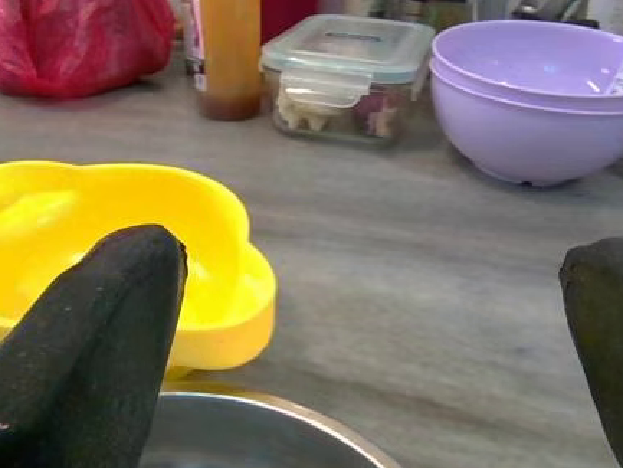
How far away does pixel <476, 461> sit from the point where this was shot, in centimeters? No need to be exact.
The depth is 19 centimeters.

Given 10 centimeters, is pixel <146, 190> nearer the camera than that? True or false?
false

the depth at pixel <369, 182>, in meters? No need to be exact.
I'd estimate 0.37 meters.

